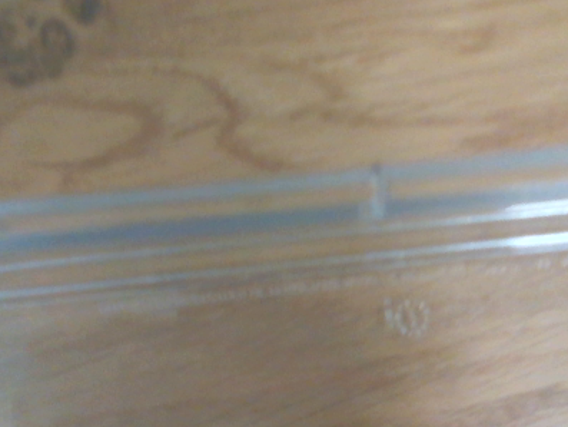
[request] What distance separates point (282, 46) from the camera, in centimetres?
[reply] 20.4 centimetres
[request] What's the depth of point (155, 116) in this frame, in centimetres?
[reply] 20.4 centimetres
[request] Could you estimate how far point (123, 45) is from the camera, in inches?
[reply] 7.9 inches
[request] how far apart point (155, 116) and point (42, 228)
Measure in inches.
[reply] 1.5 inches
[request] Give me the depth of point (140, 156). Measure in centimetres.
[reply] 20.4 centimetres
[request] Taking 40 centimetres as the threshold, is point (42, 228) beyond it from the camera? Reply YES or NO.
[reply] NO
